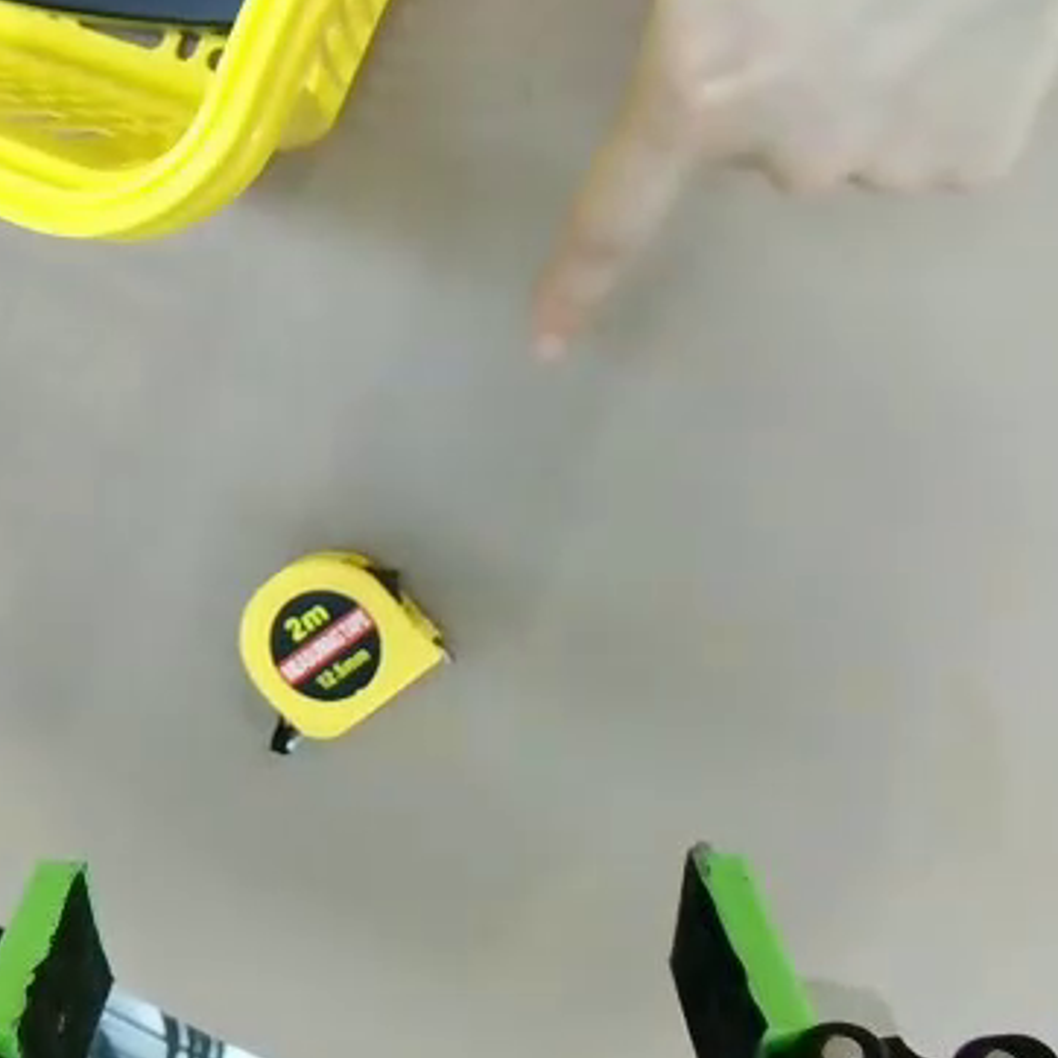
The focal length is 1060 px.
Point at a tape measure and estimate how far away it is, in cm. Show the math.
Pixel: (331, 635)
Opposite edges: (261, 688), (402, 588)
Size in the image = sqrt((402 - 261)^2 + (688 - 588)^2) = 173 px
Physical size: about 6.0 cm
Depth = focal length * physical size / size in the image = 1060 * 6.0 / 173 = 36.8 cm
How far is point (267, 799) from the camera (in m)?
0.398
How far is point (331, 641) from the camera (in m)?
0.355
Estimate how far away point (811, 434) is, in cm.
33.3
